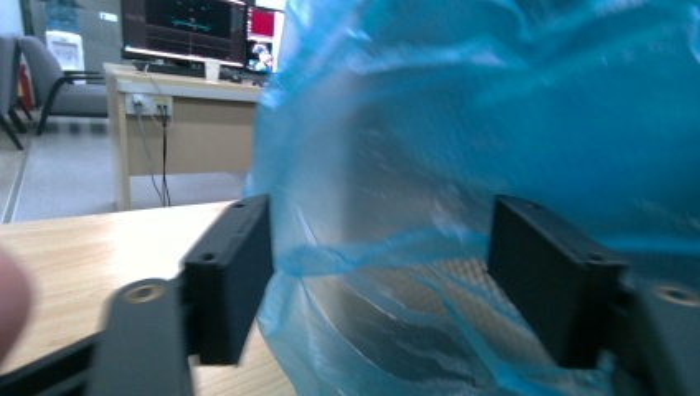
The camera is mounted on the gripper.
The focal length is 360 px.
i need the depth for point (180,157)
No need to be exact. 159 centimetres
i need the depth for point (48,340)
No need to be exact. 28 centimetres
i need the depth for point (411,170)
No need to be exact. 13 centimetres
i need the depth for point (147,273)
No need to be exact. 38 centimetres
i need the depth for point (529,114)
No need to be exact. 10 centimetres
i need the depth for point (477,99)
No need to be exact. 11 centimetres
